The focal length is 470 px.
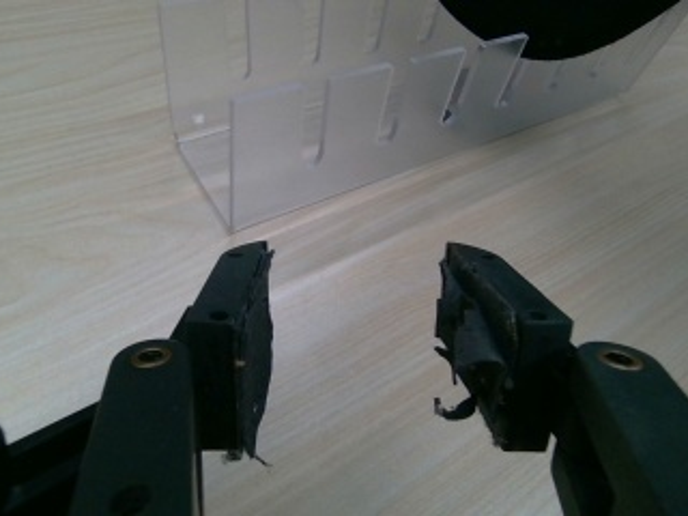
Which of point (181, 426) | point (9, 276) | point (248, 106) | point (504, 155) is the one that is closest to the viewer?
point (181, 426)

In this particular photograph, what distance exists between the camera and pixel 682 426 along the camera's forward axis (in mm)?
58

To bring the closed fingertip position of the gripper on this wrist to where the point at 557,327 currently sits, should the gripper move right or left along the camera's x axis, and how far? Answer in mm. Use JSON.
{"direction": "right", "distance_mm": 31}

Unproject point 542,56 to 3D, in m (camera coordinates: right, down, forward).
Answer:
(0.098, -0.100, 0.236)

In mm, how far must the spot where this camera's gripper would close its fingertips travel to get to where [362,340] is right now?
75

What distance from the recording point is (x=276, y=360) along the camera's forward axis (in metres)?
0.173

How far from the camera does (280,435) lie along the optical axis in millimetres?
158

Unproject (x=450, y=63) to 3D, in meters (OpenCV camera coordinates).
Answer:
(0.043, -0.080, 0.193)

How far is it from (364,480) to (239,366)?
0.325 ft

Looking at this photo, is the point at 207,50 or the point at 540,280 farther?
the point at 540,280

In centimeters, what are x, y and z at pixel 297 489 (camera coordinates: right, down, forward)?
(-1.5, 7.4, 14.9)

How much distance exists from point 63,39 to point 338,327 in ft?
0.781

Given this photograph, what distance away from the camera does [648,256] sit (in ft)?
0.801

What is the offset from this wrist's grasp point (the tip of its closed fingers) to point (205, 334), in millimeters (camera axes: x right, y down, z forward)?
(-26, 5, -39)

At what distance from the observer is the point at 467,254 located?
0.340ft

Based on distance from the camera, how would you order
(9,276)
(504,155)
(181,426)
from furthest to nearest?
(504,155)
(9,276)
(181,426)

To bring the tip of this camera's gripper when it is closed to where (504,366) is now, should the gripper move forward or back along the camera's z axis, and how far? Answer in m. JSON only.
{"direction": "back", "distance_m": 0.034}

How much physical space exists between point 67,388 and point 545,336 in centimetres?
15.1

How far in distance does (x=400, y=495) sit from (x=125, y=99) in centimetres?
23.0

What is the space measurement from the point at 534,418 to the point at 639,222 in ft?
0.737

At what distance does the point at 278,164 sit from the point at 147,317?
77mm

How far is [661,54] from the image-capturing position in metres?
0.393

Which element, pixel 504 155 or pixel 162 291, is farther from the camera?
pixel 504 155

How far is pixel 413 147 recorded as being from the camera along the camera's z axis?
229 mm

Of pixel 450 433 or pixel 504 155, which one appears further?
pixel 504 155

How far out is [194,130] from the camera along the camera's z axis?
0.742 feet

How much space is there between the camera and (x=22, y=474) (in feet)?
0.200
